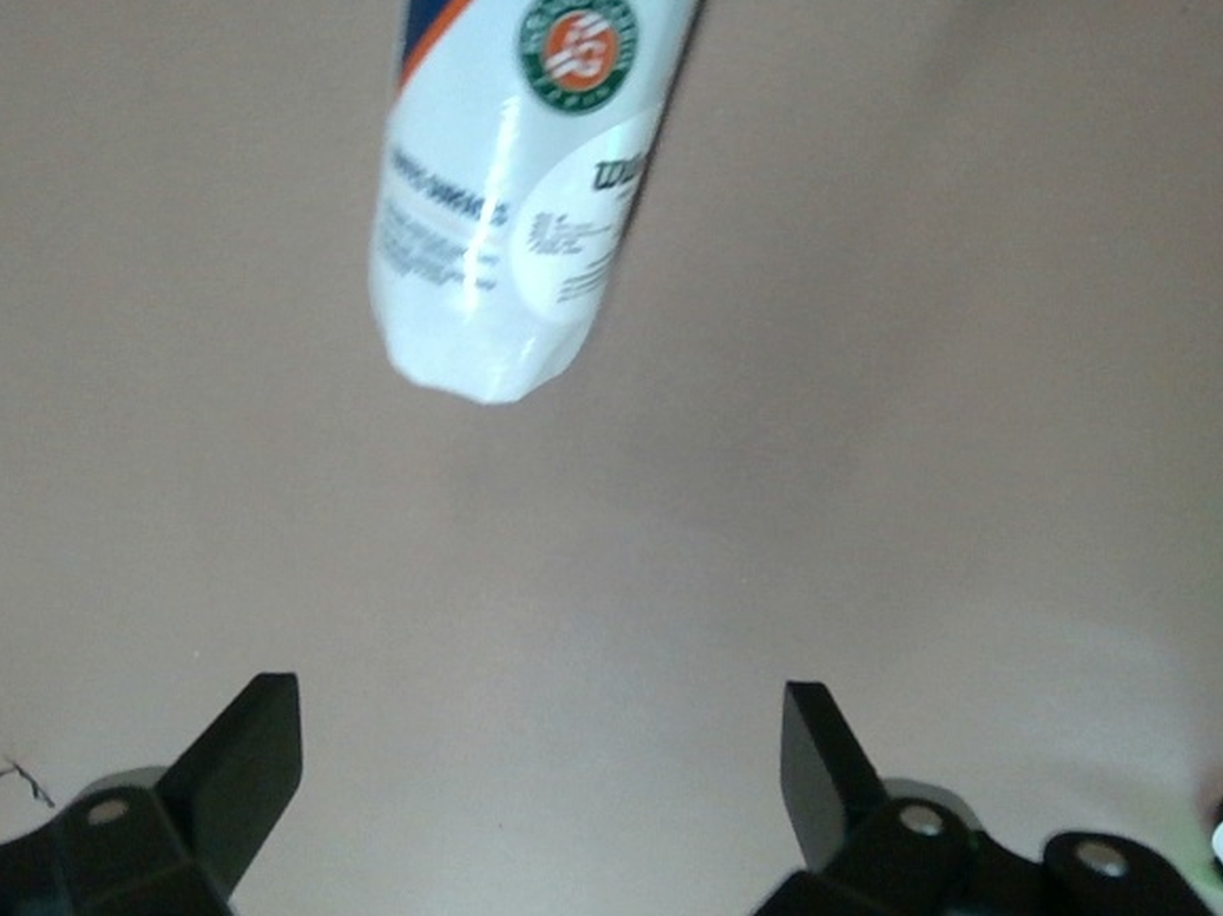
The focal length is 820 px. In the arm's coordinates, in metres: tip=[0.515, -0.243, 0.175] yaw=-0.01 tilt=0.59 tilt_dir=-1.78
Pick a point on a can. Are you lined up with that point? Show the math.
Can: at (553, 7)
Going straight down, the gripper lands at: (626, 281)
Gap right in the picture ~ -0.009 m
Gap up in the picture ~ 0.110 m
Picture right, in the arm's axes = (cos(yaw), sin(yaw)) = (cos(-0.01), sin(-0.01)) = (1.000, -0.010)
Picture up, in the arm's axes = (-sin(yaw), cos(yaw)) = (0.010, 1.000)
Move = gap right * picture right + gap up * picture up = -0.009 * (1.000, -0.010) + 0.110 * (0.010, 1.000) = (-0.008, 0.110) m
Goal = tip + move = (0.515, -0.243) + (-0.008, 0.110) = (0.507, -0.133) m
Length of the move = sqrt((-0.008)**2 + 0.110**2) = 0.110 m
Lined up (within 0.02 m)? 0.110 >= 0.02, so no
